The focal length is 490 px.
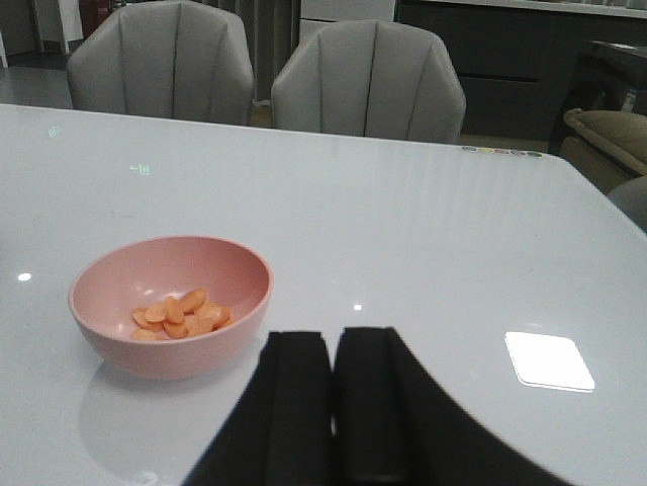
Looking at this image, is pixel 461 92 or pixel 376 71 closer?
pixel 461 92

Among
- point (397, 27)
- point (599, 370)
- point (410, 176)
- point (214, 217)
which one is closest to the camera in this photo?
point (599, 370)

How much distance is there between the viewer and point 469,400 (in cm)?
35.0

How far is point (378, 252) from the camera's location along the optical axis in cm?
52.8

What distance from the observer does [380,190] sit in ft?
2.25

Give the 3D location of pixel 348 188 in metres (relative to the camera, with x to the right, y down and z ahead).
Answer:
(0.029, -0.060, 0.684)

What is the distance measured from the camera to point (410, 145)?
0.89m

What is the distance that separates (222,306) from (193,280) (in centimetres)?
3.5

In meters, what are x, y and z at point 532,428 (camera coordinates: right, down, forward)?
(0.136, 0.130, 0.332)

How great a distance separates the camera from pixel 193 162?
74.4 centimetres

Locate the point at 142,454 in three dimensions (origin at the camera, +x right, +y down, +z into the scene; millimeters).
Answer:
(-109, 131, 295)

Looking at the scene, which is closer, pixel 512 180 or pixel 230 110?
pixel 512 180

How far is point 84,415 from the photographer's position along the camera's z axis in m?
0.32

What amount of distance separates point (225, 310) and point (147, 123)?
626 millimetres

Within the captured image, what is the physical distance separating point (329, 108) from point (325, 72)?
0.09 metres

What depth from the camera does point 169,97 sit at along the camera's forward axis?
1.37 m

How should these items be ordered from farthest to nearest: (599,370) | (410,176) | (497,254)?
(410,176) > (497,254) > (599,370)

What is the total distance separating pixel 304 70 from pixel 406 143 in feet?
1.59

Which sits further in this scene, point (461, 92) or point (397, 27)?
point (397, 27)

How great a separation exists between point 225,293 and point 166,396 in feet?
0.34

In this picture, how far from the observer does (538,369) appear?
1.261 ft

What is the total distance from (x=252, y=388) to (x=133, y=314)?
32.6 centimetres

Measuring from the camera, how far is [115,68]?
1.30 metres
